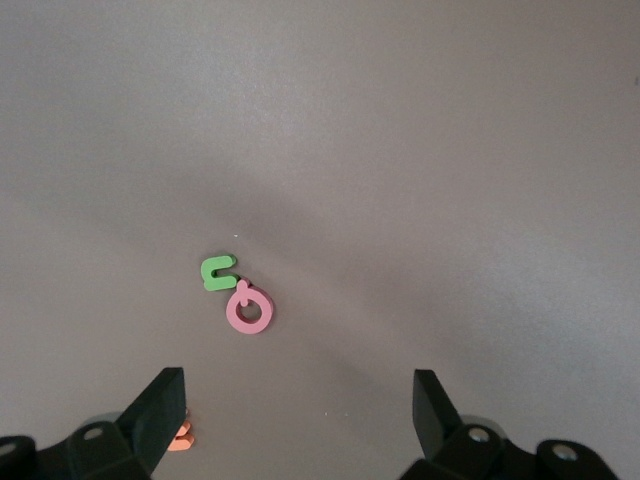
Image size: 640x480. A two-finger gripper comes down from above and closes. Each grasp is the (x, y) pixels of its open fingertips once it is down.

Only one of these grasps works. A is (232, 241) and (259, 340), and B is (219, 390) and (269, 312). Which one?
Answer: A

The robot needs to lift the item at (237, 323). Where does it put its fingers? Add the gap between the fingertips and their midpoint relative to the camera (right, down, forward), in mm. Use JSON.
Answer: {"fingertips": [[189, 263], [287, 319]], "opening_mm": 81, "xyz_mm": [-61, 34, 277]}

